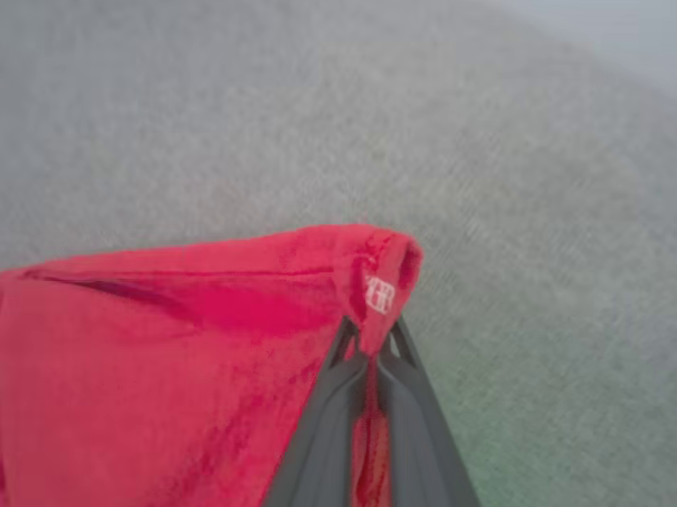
Checking: how far is the point at (x=568, y=438) from my camera right now, in cm?
Answer: 12cm.
Please report how much more distance separates the camera from the point at (x=386, y=88) than from the point at (x=171, y=370). I need it in cm.
Answer: 4cm.
I'd like the distance from the camera to the point at (x=178, y=334). I need it in cm.
Answer: 14cm.
Which one is closer to the lens, the point at (x=254, y=212) or the point at (x=36, y=13), in this image?
Answer: The point at (x=254, y=212).
